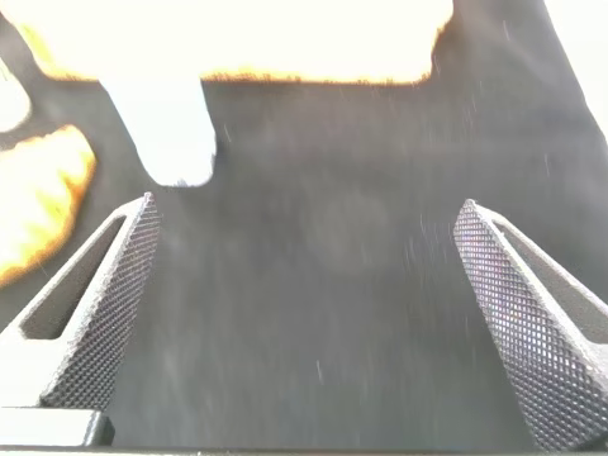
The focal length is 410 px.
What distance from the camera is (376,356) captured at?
0.277 m

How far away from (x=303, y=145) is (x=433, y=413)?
0.760ft

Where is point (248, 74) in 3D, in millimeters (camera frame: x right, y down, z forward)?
(-54, -150, 399)

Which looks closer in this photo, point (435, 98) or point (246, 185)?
point (246, 185)

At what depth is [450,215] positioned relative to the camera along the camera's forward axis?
330 millimetres

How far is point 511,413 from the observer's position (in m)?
0.261

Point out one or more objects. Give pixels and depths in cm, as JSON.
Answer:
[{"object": "croissant", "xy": [6, 217], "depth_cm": 28.7}]

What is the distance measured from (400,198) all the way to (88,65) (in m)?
0.323

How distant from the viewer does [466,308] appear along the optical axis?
29.4 cm

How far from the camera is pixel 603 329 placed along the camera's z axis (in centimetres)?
8.7

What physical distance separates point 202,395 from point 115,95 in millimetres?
203

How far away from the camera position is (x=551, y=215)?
33.1 cm

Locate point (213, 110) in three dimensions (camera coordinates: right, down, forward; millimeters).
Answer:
(-86, -111, 386)

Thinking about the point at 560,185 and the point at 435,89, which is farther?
the point at 435,89

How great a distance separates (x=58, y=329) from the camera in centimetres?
8.3

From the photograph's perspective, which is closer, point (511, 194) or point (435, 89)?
point (511, 194)

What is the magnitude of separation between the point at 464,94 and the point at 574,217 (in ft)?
0.484

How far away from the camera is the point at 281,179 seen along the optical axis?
0.347 metres
